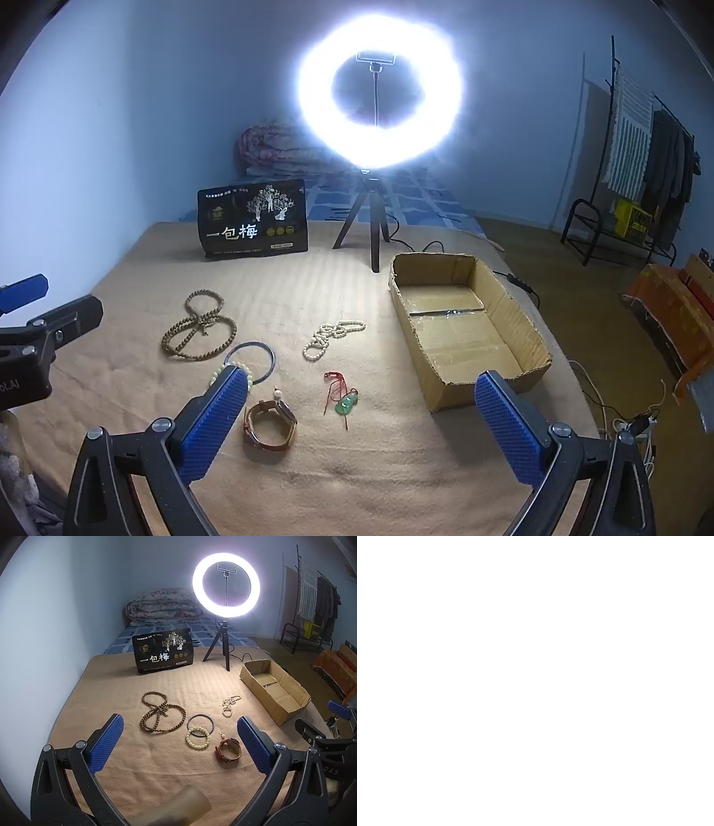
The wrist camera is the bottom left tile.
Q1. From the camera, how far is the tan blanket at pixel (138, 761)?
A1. Approximately 26.3 cm.

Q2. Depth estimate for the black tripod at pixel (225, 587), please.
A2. Approximately 41.1 cm.

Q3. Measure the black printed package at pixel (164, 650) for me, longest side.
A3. Approximately 23.7 cm.

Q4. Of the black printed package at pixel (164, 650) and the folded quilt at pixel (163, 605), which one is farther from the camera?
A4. The folded quilt.

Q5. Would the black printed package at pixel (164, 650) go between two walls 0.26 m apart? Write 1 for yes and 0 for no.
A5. 1

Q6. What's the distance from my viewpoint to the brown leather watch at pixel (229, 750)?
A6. Approximately 27.9 cm.

